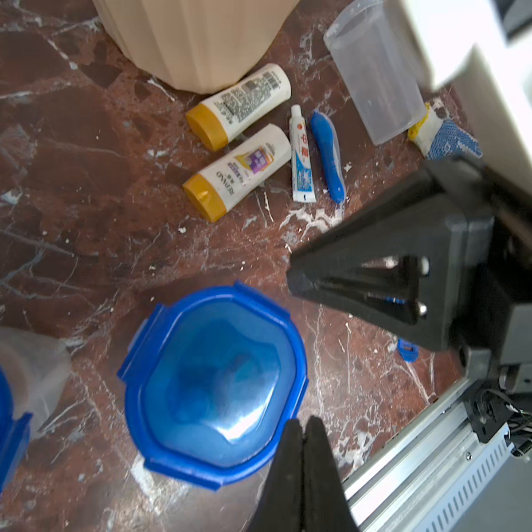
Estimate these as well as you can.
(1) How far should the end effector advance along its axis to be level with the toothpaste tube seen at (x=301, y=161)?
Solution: ~11.5 in.
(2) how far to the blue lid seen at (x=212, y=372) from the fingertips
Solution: ~2.5 in.
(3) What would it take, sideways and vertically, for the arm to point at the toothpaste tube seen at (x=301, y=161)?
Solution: Left: 0.1 in / up: 1.3 in.
